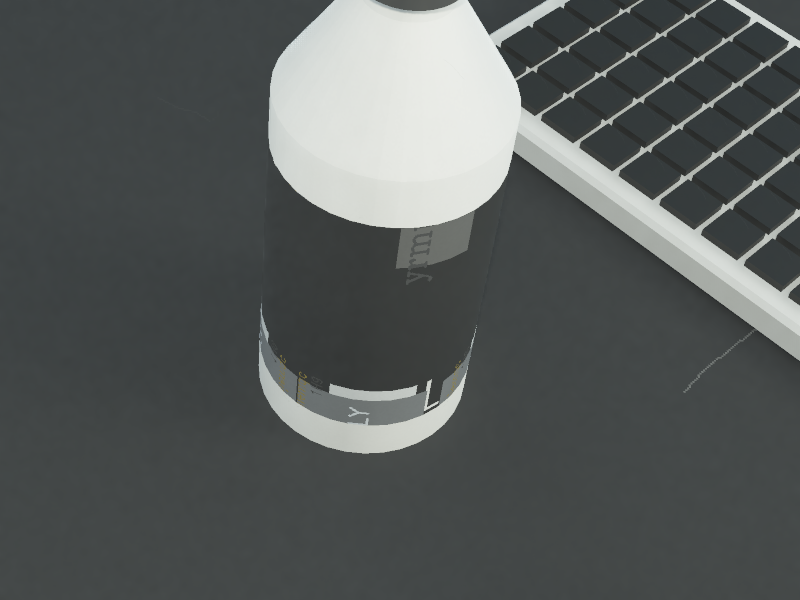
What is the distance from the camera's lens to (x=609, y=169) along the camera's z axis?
1.820 feet

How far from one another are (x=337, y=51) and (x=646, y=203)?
193 millimetres

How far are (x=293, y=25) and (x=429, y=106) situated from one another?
242mm

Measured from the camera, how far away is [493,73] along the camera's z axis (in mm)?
397

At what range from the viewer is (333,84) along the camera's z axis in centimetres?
38.6

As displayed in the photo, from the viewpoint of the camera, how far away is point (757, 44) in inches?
23.84

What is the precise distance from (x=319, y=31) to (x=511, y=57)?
20.4cm

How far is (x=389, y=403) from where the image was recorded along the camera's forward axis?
1.512 ft

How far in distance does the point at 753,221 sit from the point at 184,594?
0.24 metres

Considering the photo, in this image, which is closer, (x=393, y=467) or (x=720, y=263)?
(x=393, y=467)

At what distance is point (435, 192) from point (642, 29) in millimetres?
242

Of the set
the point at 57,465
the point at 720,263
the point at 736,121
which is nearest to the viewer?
the point at 57,465

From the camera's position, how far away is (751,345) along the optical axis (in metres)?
0.53

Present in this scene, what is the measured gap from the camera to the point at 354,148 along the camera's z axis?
0.39m

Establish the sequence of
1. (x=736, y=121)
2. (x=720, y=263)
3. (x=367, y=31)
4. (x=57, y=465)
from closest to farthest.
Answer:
(x=367, y=31), (x=57, y=465), (x=720, y=263), (x=736, y=121)

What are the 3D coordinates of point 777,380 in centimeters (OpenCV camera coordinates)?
(12.8, 2.7, 51.5)

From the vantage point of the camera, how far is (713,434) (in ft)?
1.63

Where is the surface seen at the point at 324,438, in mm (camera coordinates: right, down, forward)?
(-24, 43, 477)

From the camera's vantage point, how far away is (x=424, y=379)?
1.502ft

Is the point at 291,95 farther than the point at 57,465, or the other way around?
the point at 57,465

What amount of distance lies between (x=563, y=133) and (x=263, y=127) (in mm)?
112

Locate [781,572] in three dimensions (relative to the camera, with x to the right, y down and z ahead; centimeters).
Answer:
(11.7, 8.3, 46.6)

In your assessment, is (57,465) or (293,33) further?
(293,33)
